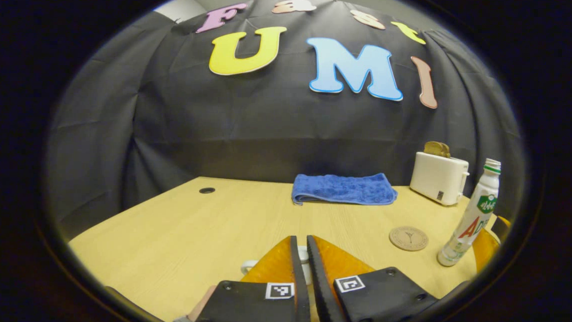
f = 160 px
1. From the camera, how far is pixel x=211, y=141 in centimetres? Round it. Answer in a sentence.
From the lens, pixel x=211, y=141 is about 60 centimeters away.
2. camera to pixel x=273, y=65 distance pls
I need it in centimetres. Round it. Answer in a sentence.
Pixel x=273, y=65 sits 52 centimeters from the camera.
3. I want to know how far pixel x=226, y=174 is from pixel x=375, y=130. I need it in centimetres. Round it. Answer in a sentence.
The real-world distance between pixel x=226, y=174 and pixel x=375, y=130 is approximately 63 centimeters.
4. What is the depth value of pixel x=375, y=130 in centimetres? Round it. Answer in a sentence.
The distance from the camera to pixel x=375, y=130 is 50 centimeters.
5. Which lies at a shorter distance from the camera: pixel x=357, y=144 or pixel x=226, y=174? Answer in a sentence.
Of pixel x=357, y=144 and pixel x=226, y=174, nearest the camera position is pixel x=357, y=144.
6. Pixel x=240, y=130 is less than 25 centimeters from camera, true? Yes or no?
No
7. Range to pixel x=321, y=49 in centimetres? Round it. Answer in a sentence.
The range from the camera to pixel x=321, y=49 is 48 centimeters.
